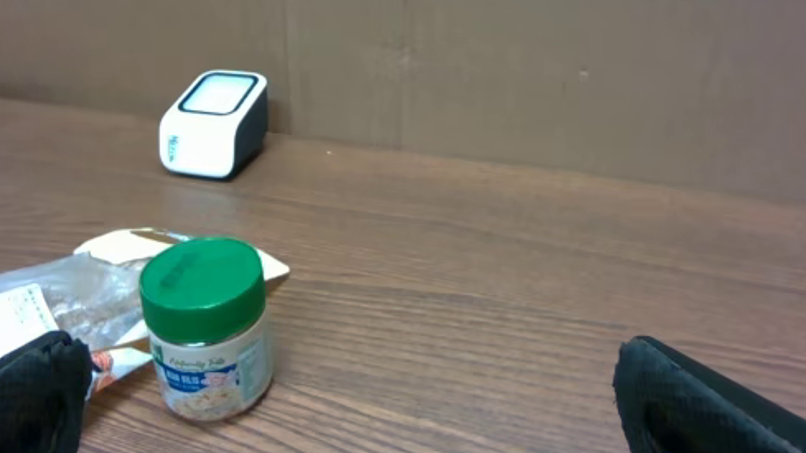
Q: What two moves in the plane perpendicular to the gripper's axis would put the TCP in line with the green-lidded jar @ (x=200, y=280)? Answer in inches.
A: left 3.4 inches, down 4.0 inches
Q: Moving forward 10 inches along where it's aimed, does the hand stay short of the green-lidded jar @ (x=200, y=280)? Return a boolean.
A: false
